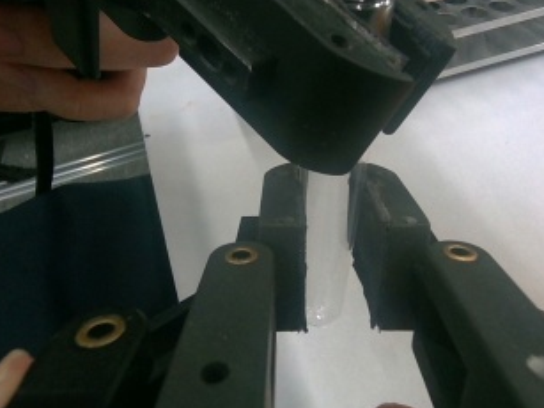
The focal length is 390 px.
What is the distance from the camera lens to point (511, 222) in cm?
19.8

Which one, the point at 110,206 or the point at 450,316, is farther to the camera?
the point at 110,206

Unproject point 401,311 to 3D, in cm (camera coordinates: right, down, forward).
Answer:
(2.8, 2.3, 8.2)

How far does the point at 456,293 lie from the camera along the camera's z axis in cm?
6.2

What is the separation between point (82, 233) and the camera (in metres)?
0.292

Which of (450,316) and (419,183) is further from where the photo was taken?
(419,183)

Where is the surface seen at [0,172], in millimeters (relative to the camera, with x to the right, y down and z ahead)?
(-794, -92, 1183)

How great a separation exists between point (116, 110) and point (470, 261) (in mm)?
134

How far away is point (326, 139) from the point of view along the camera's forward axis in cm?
6.6

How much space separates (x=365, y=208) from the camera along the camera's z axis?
0.283 feet

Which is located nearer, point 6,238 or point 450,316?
point 450,316

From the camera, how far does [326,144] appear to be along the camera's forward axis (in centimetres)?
6.7

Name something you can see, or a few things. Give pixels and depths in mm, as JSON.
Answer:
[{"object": "tube", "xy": [325, 245], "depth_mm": 92}]

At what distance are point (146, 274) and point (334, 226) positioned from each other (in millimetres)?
208

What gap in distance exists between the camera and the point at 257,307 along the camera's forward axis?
6.0cm

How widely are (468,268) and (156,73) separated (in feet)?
1.045

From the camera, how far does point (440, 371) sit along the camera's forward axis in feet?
0.224

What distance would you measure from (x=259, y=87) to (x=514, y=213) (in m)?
0.191
